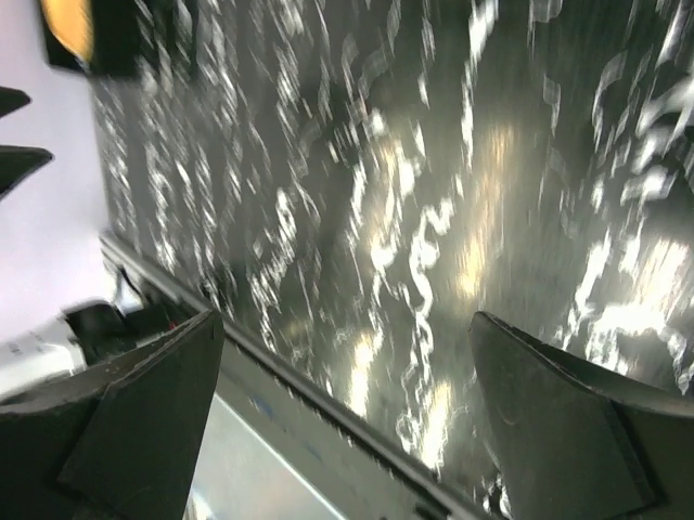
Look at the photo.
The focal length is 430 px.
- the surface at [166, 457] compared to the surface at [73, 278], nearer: surface at [166, 457]
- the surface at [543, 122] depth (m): 0.251
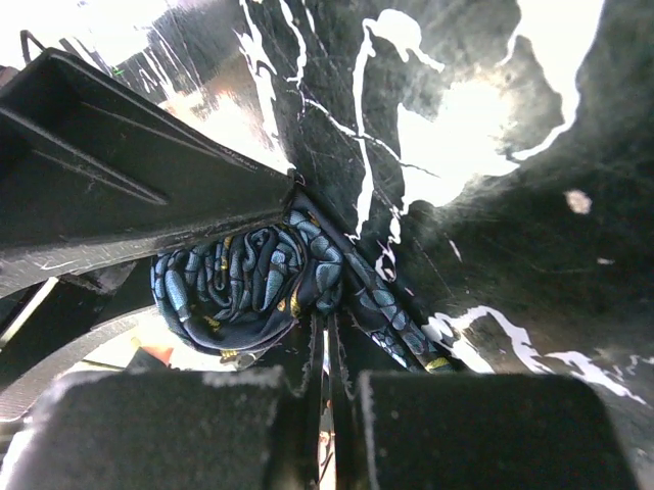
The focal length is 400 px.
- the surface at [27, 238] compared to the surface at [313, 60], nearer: surface at [313, 60]
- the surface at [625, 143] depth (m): 0.035
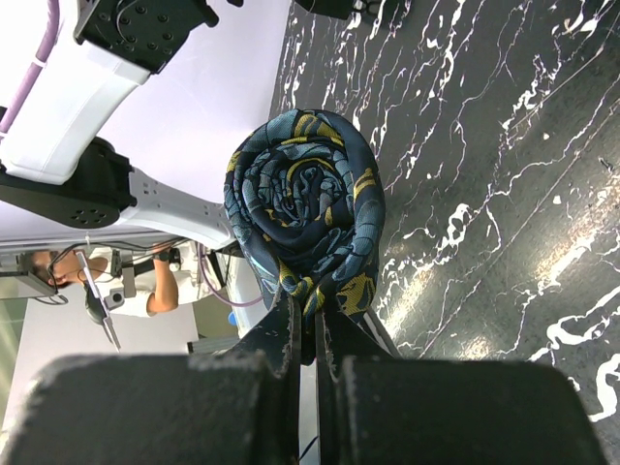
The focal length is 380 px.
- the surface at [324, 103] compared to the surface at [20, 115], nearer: surface at [20, 115]
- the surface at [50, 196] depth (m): 0.364
